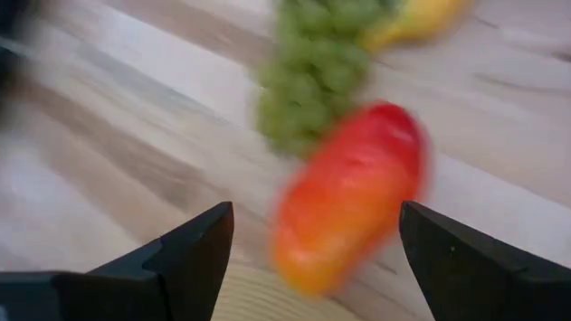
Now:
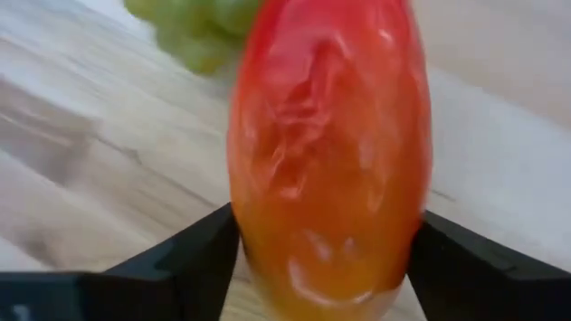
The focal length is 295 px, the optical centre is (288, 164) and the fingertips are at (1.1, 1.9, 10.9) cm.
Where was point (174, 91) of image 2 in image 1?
[258, 155]
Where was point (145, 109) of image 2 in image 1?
[237, 166]
